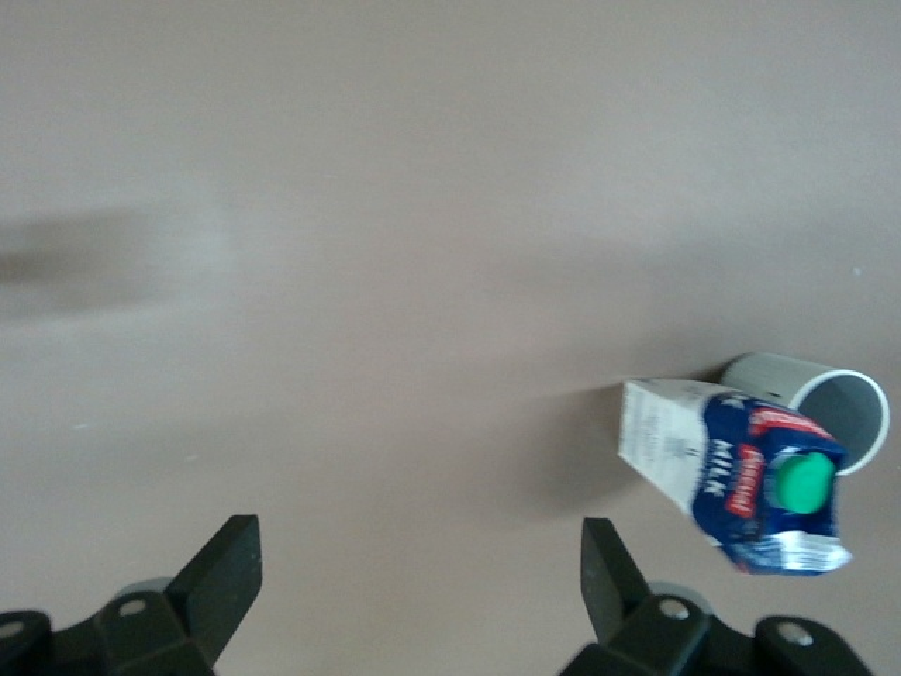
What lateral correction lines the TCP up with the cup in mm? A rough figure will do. 325 mm right
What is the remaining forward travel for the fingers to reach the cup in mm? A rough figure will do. about 280 mm
